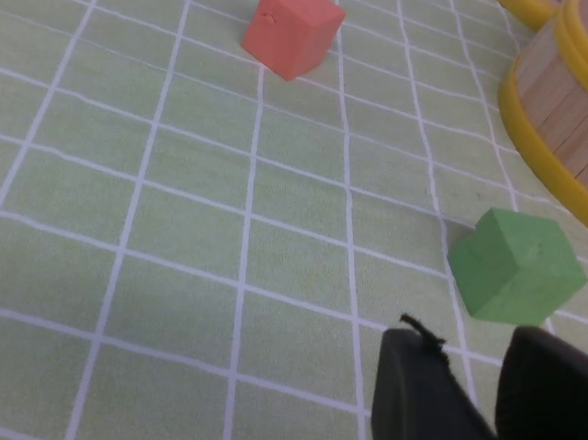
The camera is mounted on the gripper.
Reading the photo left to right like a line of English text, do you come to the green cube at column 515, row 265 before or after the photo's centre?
after
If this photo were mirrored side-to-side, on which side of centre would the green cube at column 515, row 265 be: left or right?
left
